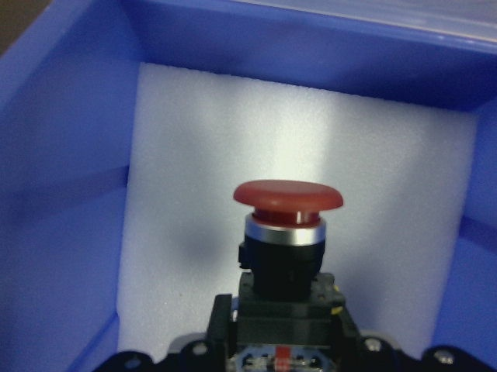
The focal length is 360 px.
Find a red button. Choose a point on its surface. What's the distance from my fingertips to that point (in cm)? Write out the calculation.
Where the fingertips would meet: at (276, 315), depth ≈ 16.0 cm
Red button: at (283, 203), depth ≈ 12.4 cm
Ahead = object depth − fingertip depth = 12.4 − 16.0 = -3.6 cm
Right of the fingertips ≈ 0.0 cm
Down from the fingertips ≈ -5.2 cm
Distance = √(ahead² + right² + down²) = √((-3.6)² + 0.0² + (-5.2)²) = 6.3 cm
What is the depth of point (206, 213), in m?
0.190
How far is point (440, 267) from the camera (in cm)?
19.1
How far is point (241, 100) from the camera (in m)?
0.183
